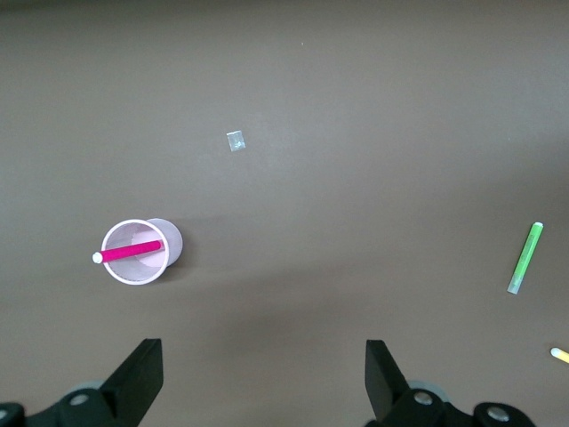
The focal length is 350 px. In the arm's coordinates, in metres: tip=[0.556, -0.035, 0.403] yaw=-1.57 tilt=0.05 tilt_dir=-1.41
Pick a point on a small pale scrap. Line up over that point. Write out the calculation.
Small pale scrap: pixel (236, 140)
Spot straight below the gripper: (269, 235)
Gap right in the picture ~ -0.050 m
Gap up in the picture ~ 0.156 m
Picture right, in the arm's axes = (cos(yaw), sin(yaw)) = (cos(-1.57), sin(-1.57)) = (0.001, -1.000)
Picture up, in the arm's axes = (-sin(yaw), cos(yaw)) = (1.000, 0.001)
Move = gap right * picture right + gap up * picture up = -0.050 * (0.001, -1.000) + 0.156 * (1.000, 0.001) = (0.156, 0.050) m
Goal = tip + move = (0.556, -0.035) + (0.156, 0.050) = (0.712, 0.015) m
Distance to move = sqrt(0.156**2 + 0.050**2) = 0.164 m
Lined up to begin with (within 0.02 m)? 0.164 >= 0.02, so no
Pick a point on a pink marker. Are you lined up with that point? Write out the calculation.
Pink marker: pixel (116, 253)
Spot straight below the gripper: (269, 235)
Gap right in the picture ~ -0.206 m
Gap up in the picture ~ -0.007 m
Picture right, in the arm's axes = (cos(yaw), sin(yaw)) = (cos(-1.57), sin(-1.57)) = (0.001, -1.000)
Picture up, in the arm's axes = (-sin(yaw), cos(yaw)) = (1.000, 0.001)
Move = gap right * picture right + gap up * picture up = -0.206 * (0.001, -1.000) + (-0.007) * (1.000, 0.001) = (-0.007, 0.206) m
Goal = tip + move = (0.556, -0.035) + (-0.007, 0.206) = (0.549, 0.171) m
Distance to move = sqrt((-0.007)**2 + 0.206**2) = 0.206 m
Lined up (within 0.02 m)? 0.206 >= 0.02, so no
